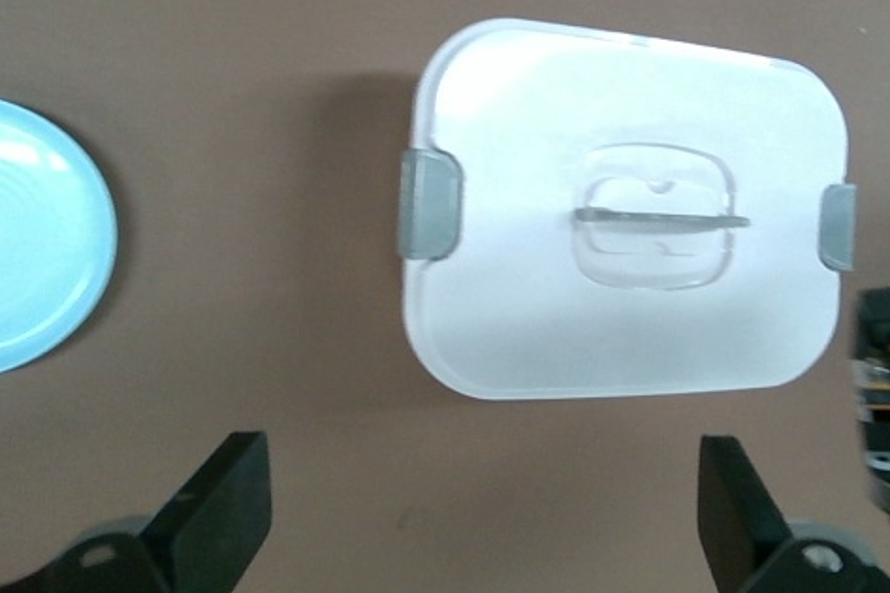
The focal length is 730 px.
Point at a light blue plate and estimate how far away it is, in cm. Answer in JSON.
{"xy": [19, 224], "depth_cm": 48.5}
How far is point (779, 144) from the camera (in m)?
0.52
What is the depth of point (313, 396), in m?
0.56
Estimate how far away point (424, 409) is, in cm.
59.0
